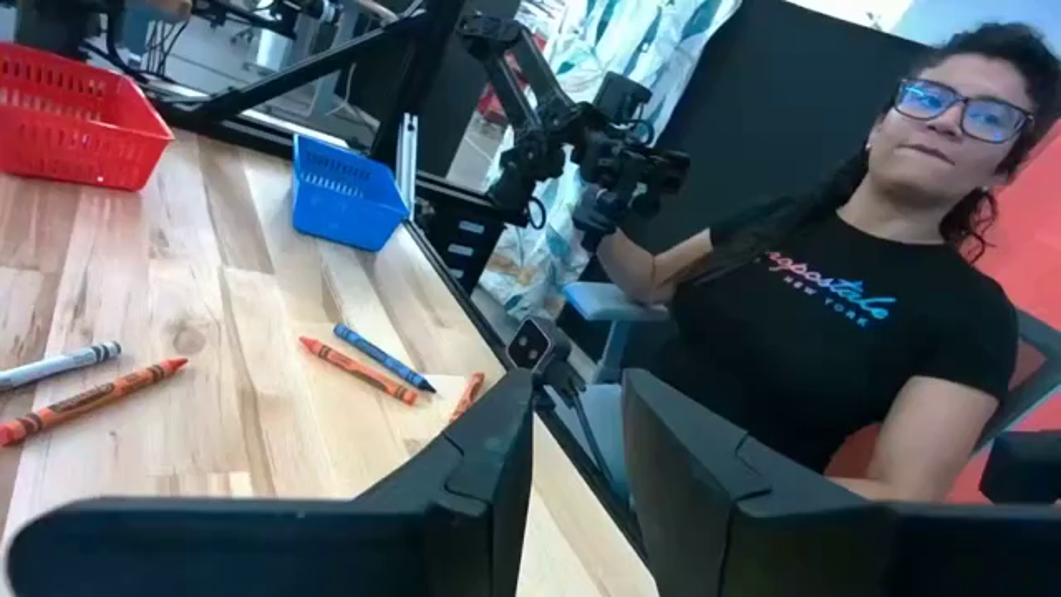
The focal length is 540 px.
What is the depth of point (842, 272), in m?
0.634
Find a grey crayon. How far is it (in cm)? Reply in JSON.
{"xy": [38, 370], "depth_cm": 26.6}
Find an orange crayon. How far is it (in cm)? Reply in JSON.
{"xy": [68, 408], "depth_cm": 25.6}
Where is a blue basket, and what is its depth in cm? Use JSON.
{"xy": [352, 209], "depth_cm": 53.3}
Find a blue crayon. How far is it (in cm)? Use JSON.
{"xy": [343, 332], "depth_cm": 41.7}
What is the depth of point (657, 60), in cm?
208.9
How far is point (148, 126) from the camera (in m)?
0.457
